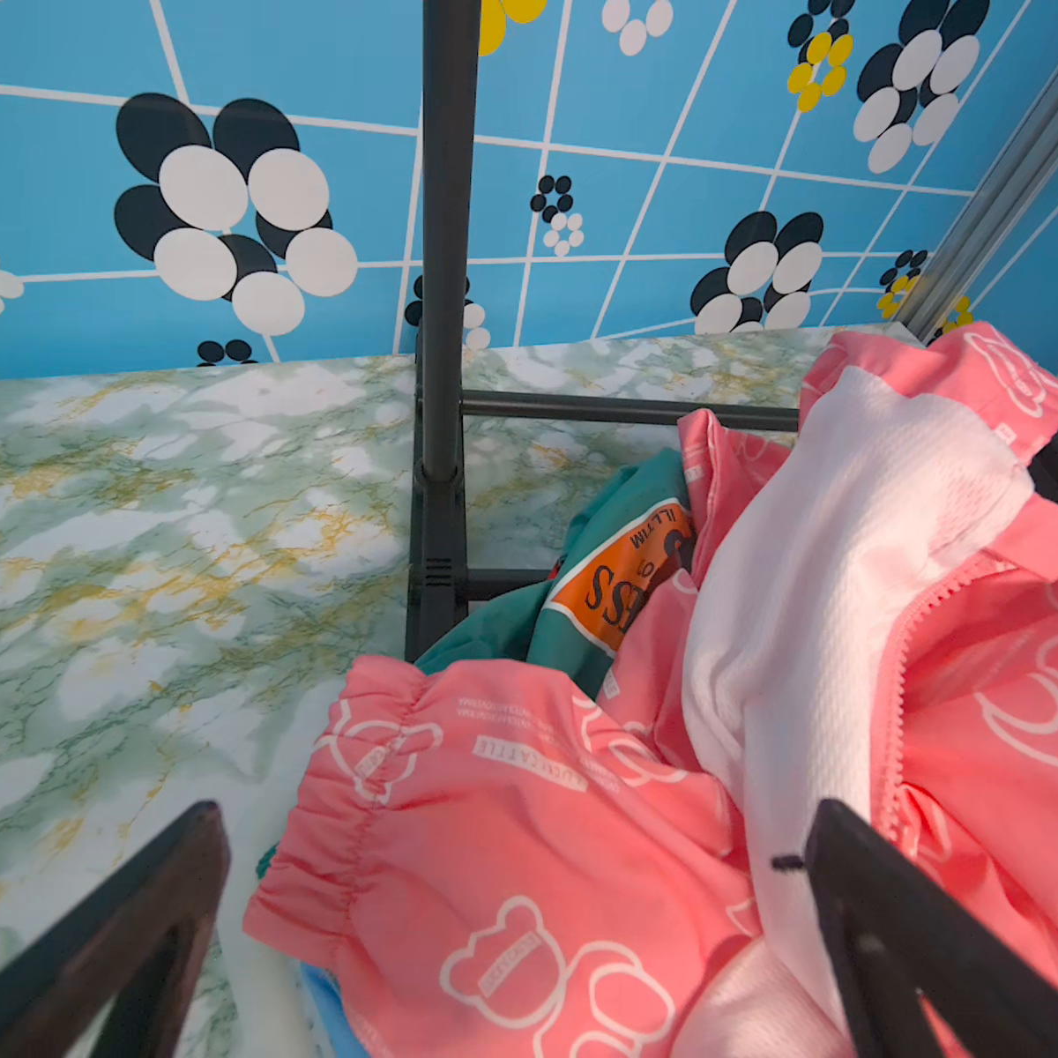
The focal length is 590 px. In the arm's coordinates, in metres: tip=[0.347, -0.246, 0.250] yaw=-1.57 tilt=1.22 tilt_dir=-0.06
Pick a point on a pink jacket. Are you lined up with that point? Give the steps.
Pink jacket: pixel (909, 651)
Spot straight below the gripper: (454, 930)
Error right in the image ≈ 0.133 m
Error up in the image ≈ 0.064 m
Image right, in the arm's axes = (cos(yaw), sin(yaw)) = (cos(-1.57), sin(-1.57)) = (0.001, -1.000)
Image up, in the arm's axes = (-sin(yaw), cos(yaw)) = (1.000, 0.001)
Move = error right × image right + error up × image up = 0.133 × (0.001, -1.000) + 0.064 × (1.000, 0.001) = (0.064, -0.133) m
Target = tip + move = (0.347, -0.246) + (0.064, -0.133) = (0.411, -0.379) m
Length of the move = √(0.064² + (-0.133)²) = 0.148 m
Lined up (within 0.02 m)? 0.148 ≥ 0.02, so no
